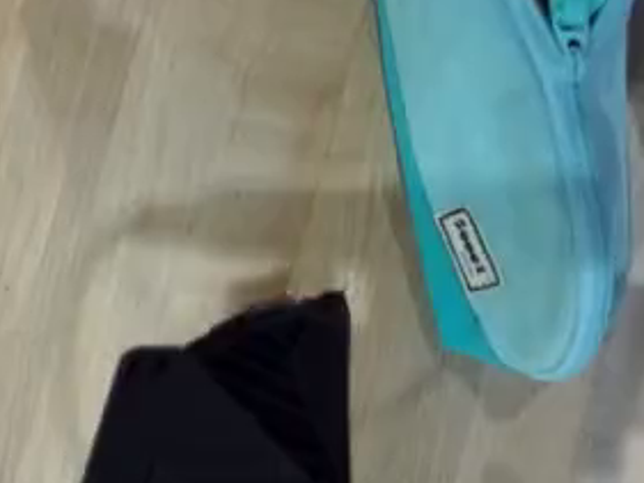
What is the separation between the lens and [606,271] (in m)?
0.269

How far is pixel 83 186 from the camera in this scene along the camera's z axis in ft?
1.200

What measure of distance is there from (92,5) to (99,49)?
0.019 meters

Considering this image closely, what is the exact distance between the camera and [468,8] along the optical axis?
29.0 centimetres

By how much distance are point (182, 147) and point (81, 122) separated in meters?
0.045

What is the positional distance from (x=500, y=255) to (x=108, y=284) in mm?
169

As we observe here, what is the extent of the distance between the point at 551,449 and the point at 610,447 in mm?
26

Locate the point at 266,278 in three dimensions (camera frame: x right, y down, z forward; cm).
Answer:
(-2.4, 1.6, 36.1)

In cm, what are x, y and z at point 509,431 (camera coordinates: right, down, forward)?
(8.1, 8.2, 35.5)

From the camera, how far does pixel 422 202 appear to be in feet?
1.105

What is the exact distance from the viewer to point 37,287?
14.35 inches

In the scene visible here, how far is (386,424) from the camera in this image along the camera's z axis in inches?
14.02

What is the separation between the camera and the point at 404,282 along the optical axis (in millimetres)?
359

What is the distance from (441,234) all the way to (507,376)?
75 millimetres

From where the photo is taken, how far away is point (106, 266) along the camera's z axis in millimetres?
364

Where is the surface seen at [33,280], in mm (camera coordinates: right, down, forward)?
(-124, 17, 365)

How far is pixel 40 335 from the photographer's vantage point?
36.3 cm

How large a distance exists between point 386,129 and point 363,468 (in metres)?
0.147
